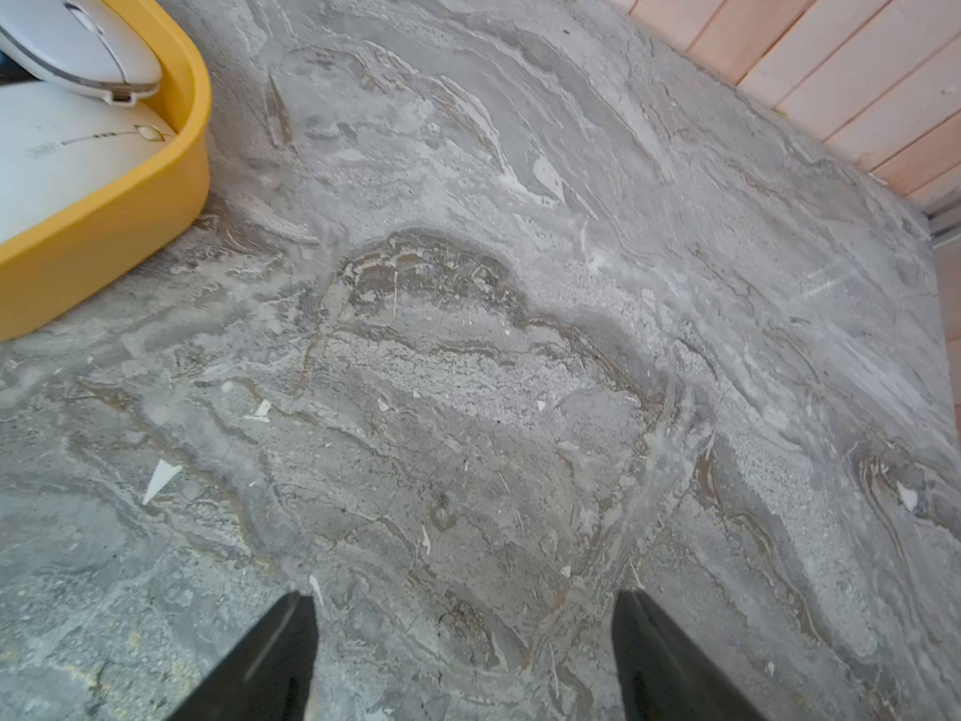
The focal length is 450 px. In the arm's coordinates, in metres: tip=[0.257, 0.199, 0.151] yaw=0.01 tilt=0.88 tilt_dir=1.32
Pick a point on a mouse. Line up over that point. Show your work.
Mouse: pixel (38, 16)
Where the gripper would land: (385, 579)
Offset right in the image ≈ -0.162 m
Offset up in the image ≈ 0.196 m
Image right, in the arm's axes = (cos(yaw), sin(yaw)) = (cos(0.01), sin(0.01)) = (1.000, 0.010)
Image up, in the arm's axes = (-sin(yaw), cos(yaw)) = (-0.010, 1.000)
Move = offset right * image right + offset up * image up = -0.162 * (1.000, 0.010) + 0.196 * (-0.010, 1.000) = (-0.164, 0.194) m
New position = tip + move = (0.257, 0.199) + (-0.164, 0.194) = (0.093, 0.393) m
Distance to move = sqrt((-0.164)^2 + 0.194^2) = 0.254 m
Lined up to begin with (within 0.02 m)? 0.254 >= 0.02, so no
